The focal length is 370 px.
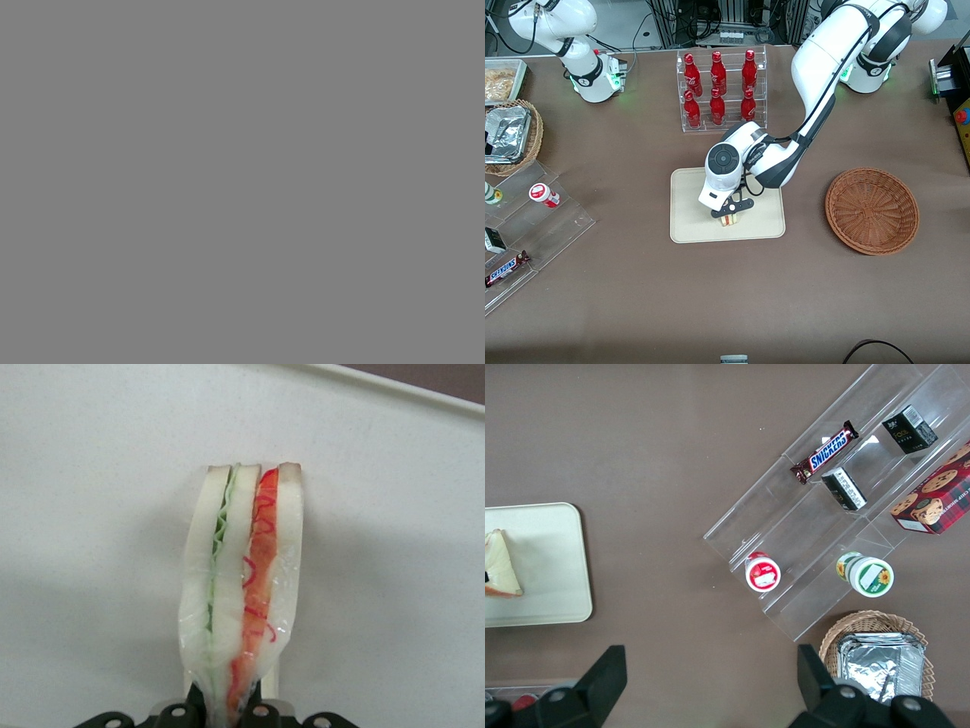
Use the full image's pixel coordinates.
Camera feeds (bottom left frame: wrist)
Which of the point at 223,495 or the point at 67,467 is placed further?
the point at 67,467

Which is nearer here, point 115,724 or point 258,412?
point 115,724

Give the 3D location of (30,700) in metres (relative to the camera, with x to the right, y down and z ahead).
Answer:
(-0.134, 0.098, 0.232)

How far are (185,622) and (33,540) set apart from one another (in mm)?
124

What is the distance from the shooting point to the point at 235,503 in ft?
0.53

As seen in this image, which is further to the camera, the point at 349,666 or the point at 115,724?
the point at 349,666

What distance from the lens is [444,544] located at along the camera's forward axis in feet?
0.64

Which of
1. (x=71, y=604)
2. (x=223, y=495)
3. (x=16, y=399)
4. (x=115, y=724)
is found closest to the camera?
(x=115, y=724)

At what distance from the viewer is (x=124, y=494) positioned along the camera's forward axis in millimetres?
198

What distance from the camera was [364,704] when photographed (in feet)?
0.73

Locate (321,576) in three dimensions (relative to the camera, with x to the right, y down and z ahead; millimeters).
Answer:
(44, 17, 203)

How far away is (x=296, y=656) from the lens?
8.52 inches

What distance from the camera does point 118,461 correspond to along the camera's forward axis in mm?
194

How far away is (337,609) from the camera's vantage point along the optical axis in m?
0.21

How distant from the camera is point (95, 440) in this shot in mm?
192

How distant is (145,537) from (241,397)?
8.8 centimetres

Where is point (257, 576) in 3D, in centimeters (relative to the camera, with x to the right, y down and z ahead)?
(0.6, 1.1, 13.6)

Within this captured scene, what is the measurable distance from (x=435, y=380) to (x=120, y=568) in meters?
0.19

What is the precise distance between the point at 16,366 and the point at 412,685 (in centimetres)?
27.5

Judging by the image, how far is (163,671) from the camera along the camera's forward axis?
22.3 centimetres

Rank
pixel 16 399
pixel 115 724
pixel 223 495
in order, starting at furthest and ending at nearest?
1. pixel 16 399
2. pixel 223 495
3. pixel 115 724

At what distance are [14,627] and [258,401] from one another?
0.19 metres

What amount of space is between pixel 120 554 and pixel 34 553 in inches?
1.89
